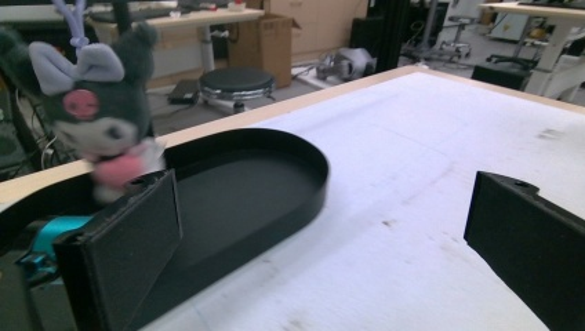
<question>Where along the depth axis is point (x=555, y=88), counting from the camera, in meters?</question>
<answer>2.039 meters</answer>
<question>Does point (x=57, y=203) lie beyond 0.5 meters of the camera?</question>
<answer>No</answer>
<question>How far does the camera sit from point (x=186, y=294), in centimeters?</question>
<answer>20.1 centimeters</answer>
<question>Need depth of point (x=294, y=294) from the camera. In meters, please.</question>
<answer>0.211 meters</answer>
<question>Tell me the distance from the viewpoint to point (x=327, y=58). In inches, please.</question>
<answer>104.3 inches</answer>
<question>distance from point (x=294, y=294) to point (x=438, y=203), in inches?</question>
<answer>7.0 inches</answer>
